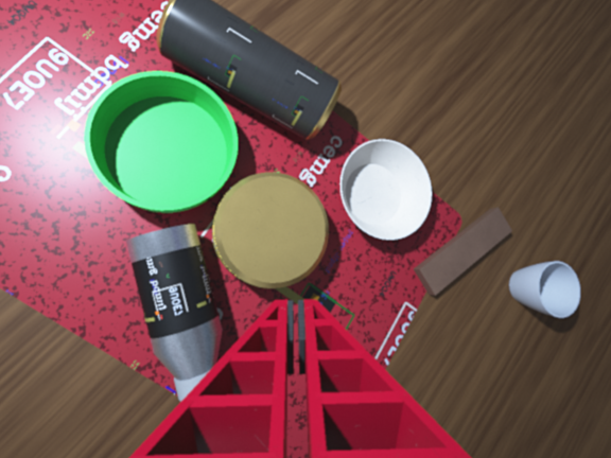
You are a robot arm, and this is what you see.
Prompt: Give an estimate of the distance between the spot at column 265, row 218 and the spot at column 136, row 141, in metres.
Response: 0.115

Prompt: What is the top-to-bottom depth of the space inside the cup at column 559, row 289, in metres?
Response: 0.033

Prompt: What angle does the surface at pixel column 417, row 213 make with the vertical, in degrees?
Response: 28

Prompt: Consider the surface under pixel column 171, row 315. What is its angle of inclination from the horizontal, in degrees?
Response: 12

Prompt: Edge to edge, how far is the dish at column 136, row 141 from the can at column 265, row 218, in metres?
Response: 0.006

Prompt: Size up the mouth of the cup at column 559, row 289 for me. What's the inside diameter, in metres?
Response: 0.046

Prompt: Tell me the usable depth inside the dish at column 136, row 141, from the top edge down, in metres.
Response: 0.028

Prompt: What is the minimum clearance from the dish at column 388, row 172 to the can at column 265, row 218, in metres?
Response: 0.018

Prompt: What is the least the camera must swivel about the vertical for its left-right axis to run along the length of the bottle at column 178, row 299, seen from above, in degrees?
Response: 74

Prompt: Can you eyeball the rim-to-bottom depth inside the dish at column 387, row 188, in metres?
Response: 0.025

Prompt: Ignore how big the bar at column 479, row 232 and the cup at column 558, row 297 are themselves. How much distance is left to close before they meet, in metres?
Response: 0.034

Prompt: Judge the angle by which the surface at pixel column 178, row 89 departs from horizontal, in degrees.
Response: 84

